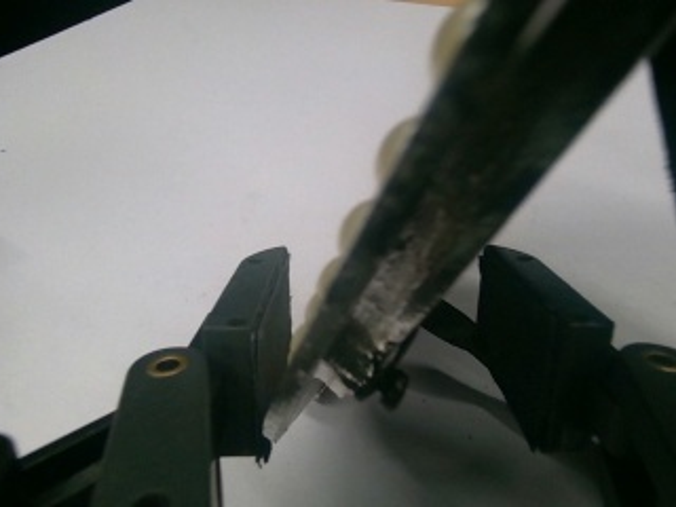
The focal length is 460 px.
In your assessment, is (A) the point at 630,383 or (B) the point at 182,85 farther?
(B) the point at 182,85

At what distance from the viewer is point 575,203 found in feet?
0.621

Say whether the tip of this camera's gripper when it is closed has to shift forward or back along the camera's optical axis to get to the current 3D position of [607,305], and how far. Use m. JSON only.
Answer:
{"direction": "forward", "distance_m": 0.042}

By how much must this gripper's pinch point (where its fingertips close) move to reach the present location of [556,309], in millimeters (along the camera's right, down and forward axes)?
(24, 2, -40)

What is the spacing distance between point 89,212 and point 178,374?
0.190m

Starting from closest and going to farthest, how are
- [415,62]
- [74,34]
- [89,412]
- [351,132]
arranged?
[89,412], [351,132], [415,62], [74,34]

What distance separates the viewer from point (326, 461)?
0.129m

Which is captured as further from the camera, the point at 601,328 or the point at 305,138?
the point at 305,138

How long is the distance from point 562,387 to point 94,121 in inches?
11.91

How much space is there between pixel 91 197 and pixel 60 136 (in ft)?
0.256

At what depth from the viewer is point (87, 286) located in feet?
0.617

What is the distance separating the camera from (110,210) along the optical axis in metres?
0.221

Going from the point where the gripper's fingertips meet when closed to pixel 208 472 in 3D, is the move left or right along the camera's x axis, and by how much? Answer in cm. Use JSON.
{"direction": "left", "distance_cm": 2.4}

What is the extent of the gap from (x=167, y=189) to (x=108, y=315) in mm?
76

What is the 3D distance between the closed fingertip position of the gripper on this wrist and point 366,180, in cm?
11.2

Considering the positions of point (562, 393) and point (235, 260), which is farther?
point (235, 260)

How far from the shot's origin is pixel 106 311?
0.582 feet

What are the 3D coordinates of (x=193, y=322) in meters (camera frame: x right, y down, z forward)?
(-0.053, 0.025, 0.169)

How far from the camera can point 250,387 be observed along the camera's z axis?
0.071 meters

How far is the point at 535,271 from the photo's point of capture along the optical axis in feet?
0.281

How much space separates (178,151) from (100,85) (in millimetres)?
123

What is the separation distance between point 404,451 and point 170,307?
0.101 m

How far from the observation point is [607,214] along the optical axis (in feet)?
0.602

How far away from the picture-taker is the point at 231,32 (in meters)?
0.366

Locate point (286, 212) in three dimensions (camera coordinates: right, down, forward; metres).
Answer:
(-0.023, -0.018, 0.207)

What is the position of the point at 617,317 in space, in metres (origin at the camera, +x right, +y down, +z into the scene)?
(0.093, 0.021, 0.150)

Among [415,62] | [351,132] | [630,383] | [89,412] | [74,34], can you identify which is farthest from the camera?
[74,34]
